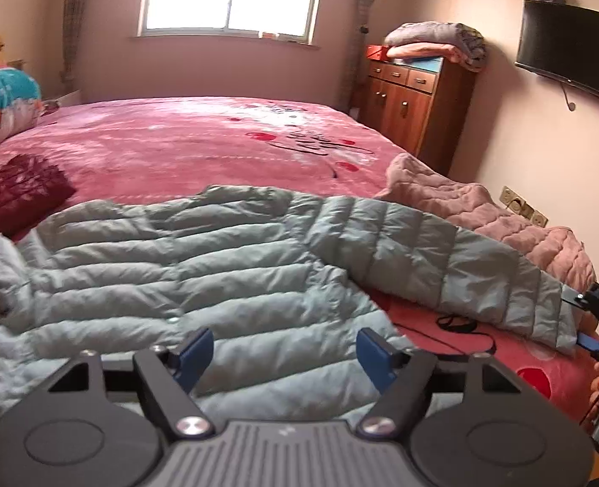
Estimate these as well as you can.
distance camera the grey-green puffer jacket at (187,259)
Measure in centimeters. about 32.7 cm
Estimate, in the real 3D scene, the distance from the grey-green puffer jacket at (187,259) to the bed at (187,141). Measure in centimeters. about 49.6 cm
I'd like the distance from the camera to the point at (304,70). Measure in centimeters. about 227.2 cm
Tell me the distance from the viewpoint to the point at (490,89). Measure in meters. about 1.385 m
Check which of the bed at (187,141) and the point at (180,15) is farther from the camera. the point at (180,15)
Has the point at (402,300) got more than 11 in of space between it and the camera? yes
